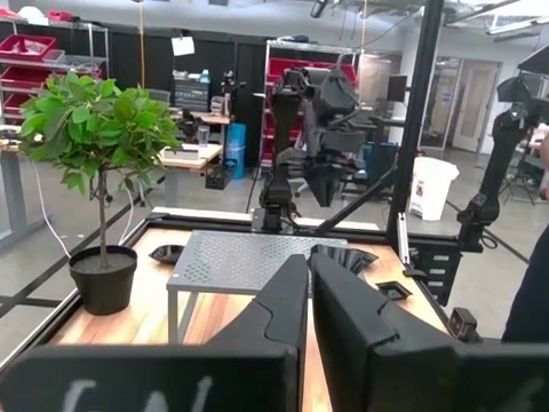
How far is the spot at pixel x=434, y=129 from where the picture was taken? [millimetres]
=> roughly 5098 mm
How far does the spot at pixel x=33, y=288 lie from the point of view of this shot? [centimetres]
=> roughly 218.0 cm
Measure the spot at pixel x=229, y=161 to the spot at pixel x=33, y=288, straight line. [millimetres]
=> roughly 2367 mm
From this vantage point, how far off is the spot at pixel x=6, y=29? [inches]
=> roughly 166.6 in
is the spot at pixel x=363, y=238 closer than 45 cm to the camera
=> no
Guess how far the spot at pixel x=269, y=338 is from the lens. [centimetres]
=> roughly 6.0 cm
